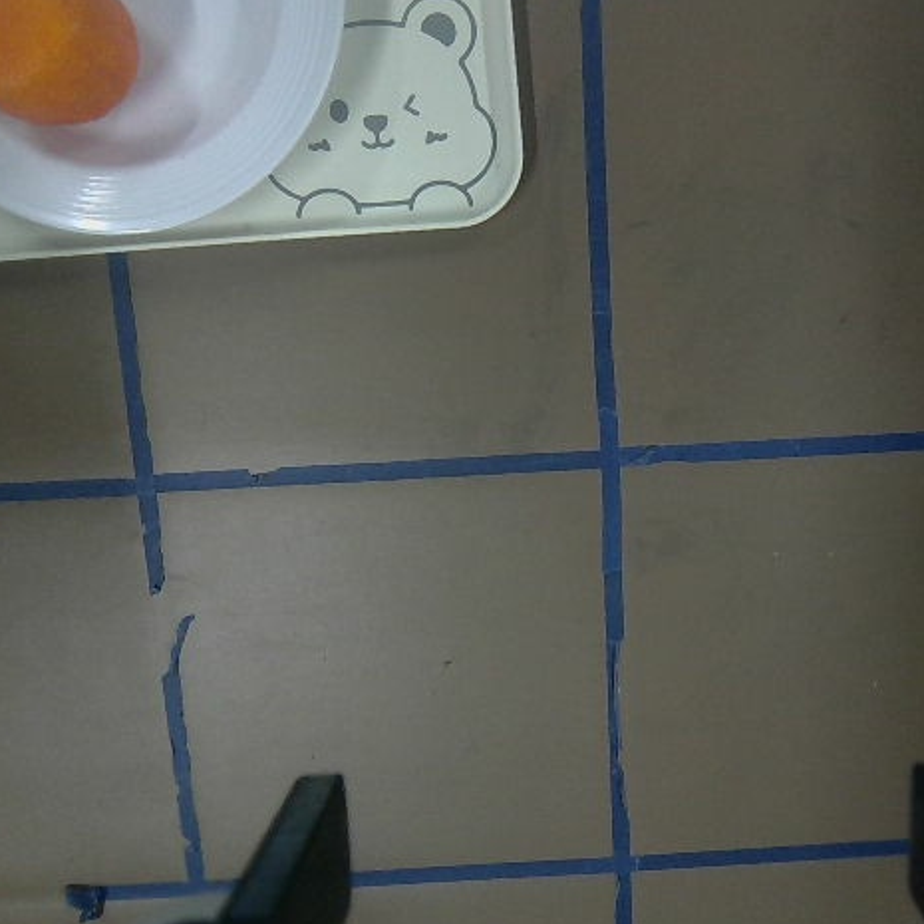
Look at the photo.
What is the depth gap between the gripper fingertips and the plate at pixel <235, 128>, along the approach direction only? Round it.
31 centimeters

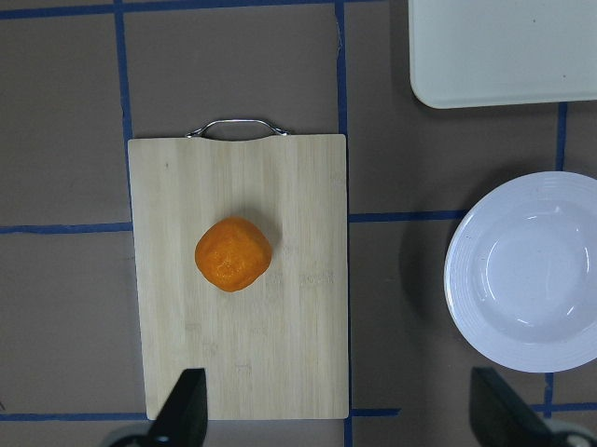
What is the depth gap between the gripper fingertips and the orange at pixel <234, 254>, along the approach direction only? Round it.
27 centimeters

